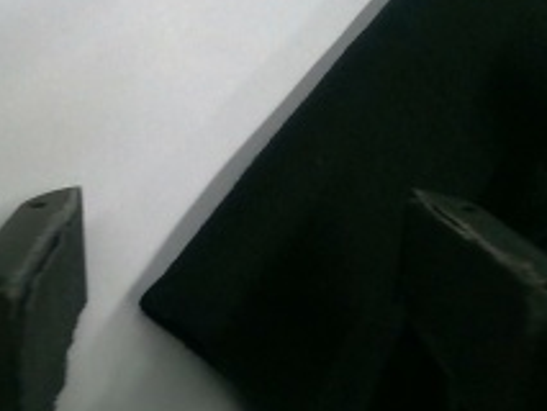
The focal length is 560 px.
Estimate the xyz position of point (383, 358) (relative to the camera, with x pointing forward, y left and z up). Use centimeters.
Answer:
(11.9, -2.2, -3.1)

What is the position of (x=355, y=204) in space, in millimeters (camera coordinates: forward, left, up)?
(130, -18, 0)

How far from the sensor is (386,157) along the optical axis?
139mm

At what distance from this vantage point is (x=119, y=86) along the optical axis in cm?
12.4

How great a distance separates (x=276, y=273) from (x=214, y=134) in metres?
0.036

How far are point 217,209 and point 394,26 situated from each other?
8.2 centimetres

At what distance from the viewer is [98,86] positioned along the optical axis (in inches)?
4.81

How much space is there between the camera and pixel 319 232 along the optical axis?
127 millimetres

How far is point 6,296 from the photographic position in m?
0.058

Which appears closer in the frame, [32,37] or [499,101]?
[32,37]

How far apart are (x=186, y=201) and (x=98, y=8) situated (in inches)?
2.08

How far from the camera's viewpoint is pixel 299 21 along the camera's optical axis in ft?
0.514

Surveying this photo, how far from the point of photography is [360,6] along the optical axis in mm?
170

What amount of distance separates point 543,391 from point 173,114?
90 millimetres

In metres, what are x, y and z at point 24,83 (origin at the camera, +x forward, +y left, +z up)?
(0.114, 0.054, 0.027)

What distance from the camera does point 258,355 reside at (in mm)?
112

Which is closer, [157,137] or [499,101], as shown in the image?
[157,137]

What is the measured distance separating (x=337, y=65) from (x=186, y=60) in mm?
42

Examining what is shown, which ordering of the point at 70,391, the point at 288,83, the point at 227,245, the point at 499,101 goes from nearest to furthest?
1. the point at 70,391
2. the point at 227,245
3. the point at 288,83
4. the point at 499,101

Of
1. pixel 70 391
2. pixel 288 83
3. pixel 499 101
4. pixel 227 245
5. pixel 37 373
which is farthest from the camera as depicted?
pixel 499 101

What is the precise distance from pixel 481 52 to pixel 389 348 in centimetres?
10.3

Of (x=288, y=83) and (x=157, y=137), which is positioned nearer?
(x=157, y=137)

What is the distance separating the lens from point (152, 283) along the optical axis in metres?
0.110
